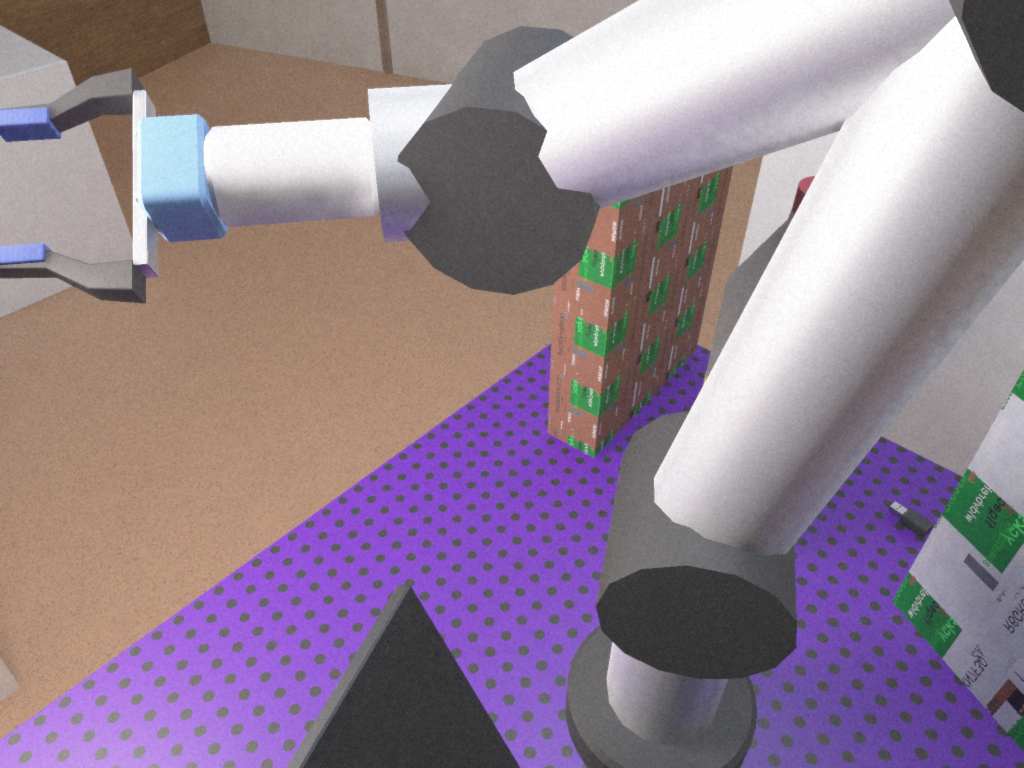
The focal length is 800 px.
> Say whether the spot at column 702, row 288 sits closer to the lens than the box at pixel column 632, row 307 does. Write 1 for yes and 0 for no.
0
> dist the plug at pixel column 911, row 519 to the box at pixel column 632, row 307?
Straight-line distance, the plug at pixel column 911, row 519 to the box at pixel column 632, row 307: 29.2 cm.
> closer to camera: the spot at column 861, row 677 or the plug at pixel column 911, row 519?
Of the spot at column 861, row 677 and the plug at pixel column 911, row 519, the camera is closer to the spot at column 861, row 677.
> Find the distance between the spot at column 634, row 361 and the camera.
The image puts the spot at column 634, row 361 at a depth of 71.0 cm.
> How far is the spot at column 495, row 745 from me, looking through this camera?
The depth of the spot at column 495, row 745 is 45.6 cm.
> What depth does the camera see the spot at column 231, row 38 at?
Looking through the camera, the spot at column 231, row 38 is about 359.8 cm away.
